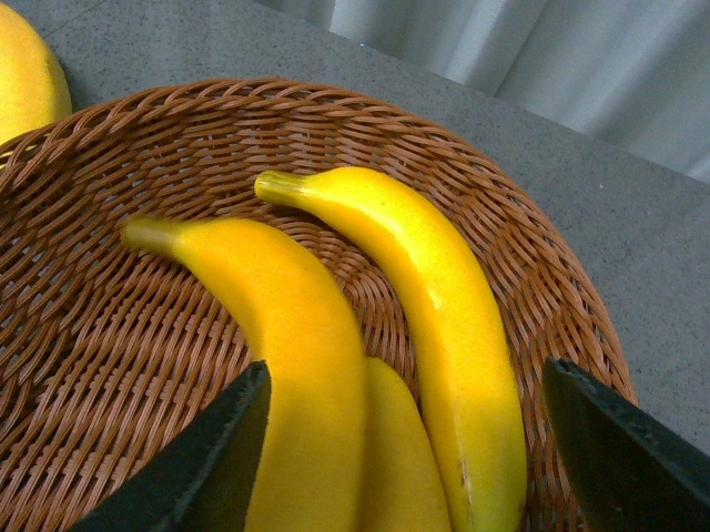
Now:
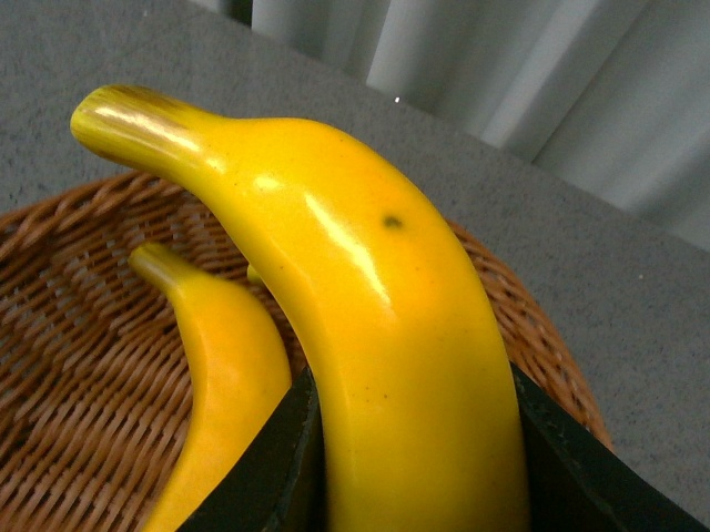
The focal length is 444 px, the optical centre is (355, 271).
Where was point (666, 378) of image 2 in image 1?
[631, 267]
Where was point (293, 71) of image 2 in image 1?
[259, 22]
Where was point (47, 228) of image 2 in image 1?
[67, 146]
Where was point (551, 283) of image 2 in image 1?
hidden
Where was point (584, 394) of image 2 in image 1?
[568, 253]
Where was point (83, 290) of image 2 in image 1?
[105, 210]
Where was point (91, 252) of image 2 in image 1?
[108, 171]
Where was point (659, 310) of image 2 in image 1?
[620, 213]
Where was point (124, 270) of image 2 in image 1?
[139, 193]
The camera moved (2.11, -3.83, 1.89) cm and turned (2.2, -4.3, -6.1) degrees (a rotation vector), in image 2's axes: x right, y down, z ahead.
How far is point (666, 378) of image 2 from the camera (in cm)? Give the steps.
Same point in image 1: (631, 267)
Lens distortion: small
Corrected for the turn = (631, 267) rotated by (-2.2, 4.3, 6.1) degrees = (678, 317)
Shift in y = 317 − 378 = -61 px
Pixels from centre = 317 − 271 = 46 px
Depth = (focal length × move down − pixels from centre × move ahead) ÷ shift = (444 × (-3.83) − 46 × 1.89) ÷ (-61) = (-1700.52 − 86.94) ÷ (-61) = -1787.46 ÷ (-61) = 29.3 cm
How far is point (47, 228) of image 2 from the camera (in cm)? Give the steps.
Same point in image 1: (67, 146)
Lens distortion: small
Corrected for the turn = (67, 146) rotated by (-2.2, 4.3, 6.1) degrees = (128, 143)
Shift in y = 143 − 228 = -85 px
Pixels from centre = 143 − 271 = -128 px
Depth = (focal length × move down − pixels from centre × move ahead) ÷ shift = (444 × (-3.83) − (-128) × 1.89) ÷ (-85) = (-1700.52 − (-241.92)) ÷ (-85) = -1458.6 ÷ (-85) = 17.2 cm
